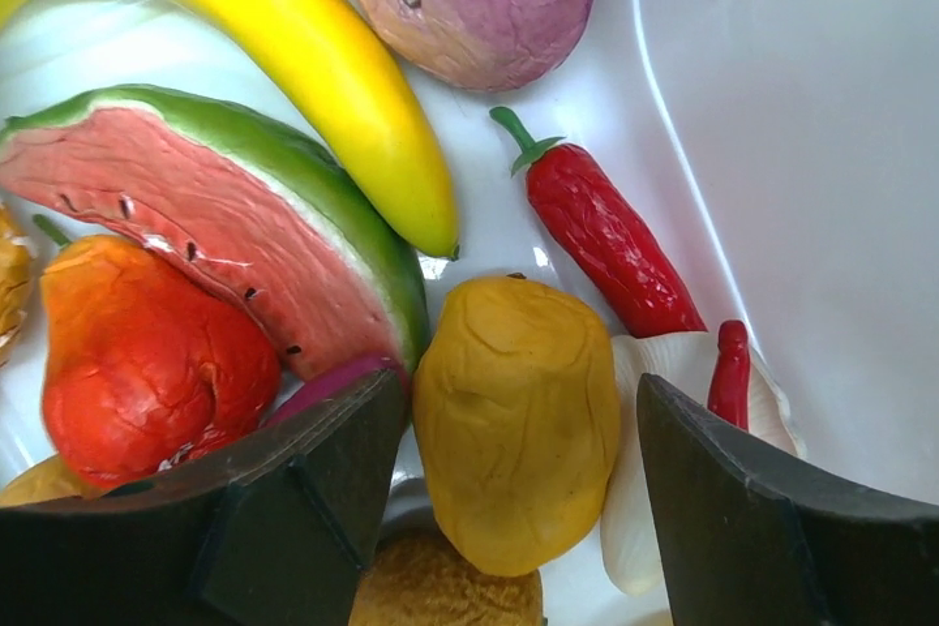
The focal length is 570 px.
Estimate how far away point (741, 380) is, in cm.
15.2
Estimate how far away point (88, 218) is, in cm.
17.0
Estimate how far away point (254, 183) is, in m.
0.147
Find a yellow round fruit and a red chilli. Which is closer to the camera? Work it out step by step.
Yellow round fruit: at (517, 394), depth ≈ 14.9 cm
Red chilli: at (594, 224), depth ≈ 17.3 cm
Compare the depths: 14.9 < 17.3
Answer: yellow round fruit
